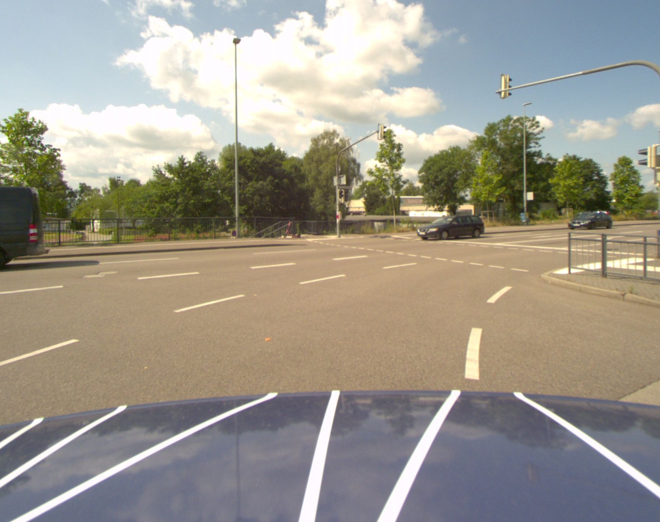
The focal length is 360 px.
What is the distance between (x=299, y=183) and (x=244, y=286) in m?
46.4

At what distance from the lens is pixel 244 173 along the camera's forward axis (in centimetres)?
4887

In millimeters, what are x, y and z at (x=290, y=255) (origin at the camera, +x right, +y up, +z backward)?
(-1677, 299, -15450)

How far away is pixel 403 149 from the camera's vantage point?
2857 cm

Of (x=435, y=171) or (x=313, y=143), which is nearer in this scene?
(x=313, y=143)

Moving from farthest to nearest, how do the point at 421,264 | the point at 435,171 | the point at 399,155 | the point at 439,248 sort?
the point at 435,171 → the point at 399,155 → the point at 439,248 → the point at 421,264

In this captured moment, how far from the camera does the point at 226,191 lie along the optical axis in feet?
171

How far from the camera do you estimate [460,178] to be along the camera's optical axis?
57.7 m

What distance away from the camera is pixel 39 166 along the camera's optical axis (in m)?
18.4

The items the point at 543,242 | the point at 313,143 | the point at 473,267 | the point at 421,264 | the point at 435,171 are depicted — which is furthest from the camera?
the point at 435,171

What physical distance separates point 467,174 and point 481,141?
6.24 m

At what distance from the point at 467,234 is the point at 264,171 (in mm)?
33370

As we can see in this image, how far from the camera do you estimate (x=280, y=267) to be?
472 inches

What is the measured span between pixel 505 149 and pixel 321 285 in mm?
54202

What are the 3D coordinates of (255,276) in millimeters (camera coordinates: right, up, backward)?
(-2045, -394, -10026)

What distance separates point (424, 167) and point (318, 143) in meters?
21.9

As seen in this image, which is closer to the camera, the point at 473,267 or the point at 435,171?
the point at 473,267

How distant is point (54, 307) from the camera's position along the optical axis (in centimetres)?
700

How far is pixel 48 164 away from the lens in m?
17.9

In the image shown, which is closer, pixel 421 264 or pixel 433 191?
pixel 421 264

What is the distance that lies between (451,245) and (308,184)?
38423 millimetres

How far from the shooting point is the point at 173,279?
993 centimetres

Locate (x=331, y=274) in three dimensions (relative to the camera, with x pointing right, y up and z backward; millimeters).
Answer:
(67, -346, -10297)
